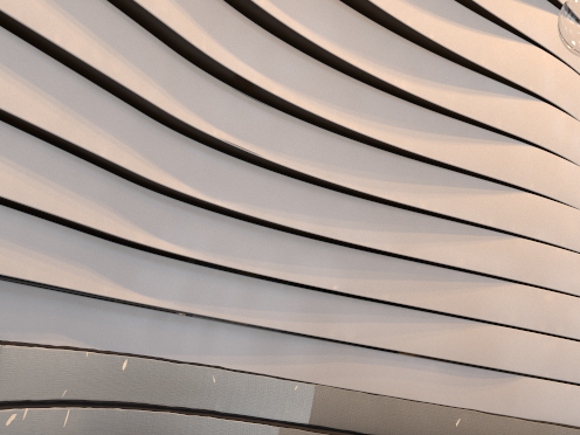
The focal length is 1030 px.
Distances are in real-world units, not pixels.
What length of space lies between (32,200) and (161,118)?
2.00 ft

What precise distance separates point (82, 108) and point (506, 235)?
195cm

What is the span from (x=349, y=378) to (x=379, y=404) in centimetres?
16

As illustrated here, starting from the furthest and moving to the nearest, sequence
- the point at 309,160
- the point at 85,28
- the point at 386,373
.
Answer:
1. the point at 386,373
2. the point at 309,160
3. the point at 85,28

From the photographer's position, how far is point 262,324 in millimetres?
3802

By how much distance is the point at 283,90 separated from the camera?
3.37 meters

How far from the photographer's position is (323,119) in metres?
3.59

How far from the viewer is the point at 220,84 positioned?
3256 mm

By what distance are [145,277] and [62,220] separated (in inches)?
21.0

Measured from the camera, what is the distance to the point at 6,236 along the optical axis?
2668mm

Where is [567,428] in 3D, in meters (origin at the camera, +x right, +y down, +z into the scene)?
(1.12, 0.85, 4.04)

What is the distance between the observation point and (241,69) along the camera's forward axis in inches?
126

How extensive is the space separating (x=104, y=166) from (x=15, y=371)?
0.64m

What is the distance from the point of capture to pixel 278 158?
3511mm

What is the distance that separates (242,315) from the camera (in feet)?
12.3

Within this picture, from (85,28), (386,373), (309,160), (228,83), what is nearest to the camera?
(85,28)

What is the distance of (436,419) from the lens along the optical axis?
3.97 metres

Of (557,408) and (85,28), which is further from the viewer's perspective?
(557,408)

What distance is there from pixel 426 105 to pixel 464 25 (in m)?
0.31

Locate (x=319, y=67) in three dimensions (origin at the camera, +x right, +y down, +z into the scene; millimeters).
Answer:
(102, -490, 3506)

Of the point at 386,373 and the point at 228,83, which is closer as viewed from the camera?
the point at 228,83

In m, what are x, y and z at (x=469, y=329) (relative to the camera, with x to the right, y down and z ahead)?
(0.71, 0.44, 4.02)

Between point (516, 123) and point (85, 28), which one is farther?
point (516, 123)
